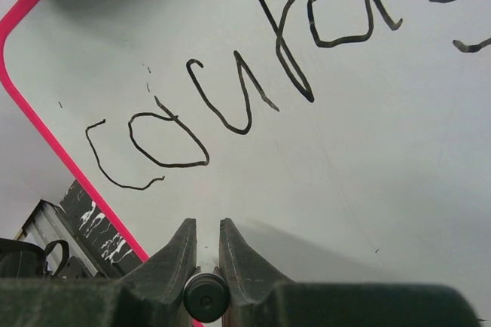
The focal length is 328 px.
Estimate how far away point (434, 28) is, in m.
0.116
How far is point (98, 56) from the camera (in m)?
0.153
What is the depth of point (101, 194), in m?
0.193
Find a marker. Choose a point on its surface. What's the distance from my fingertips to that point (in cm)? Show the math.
Where the fingertips would meet: at (194, 222), depth ≈ 14.9 cm
Marker: at (207, 295), depth ≈ 8.6 cm
Ahead = object depth − fingertip depth = 8.6 − 14.9 = -6.3 cm
Right of the fingertips ≈ 0.7 cm
Down from the fingertips ≈ 1.2 cm
Straight-line distance = √(ahead² + right² + down²) = √((-6.3)² + 0.7² + 1.2²) = 6.5 cm
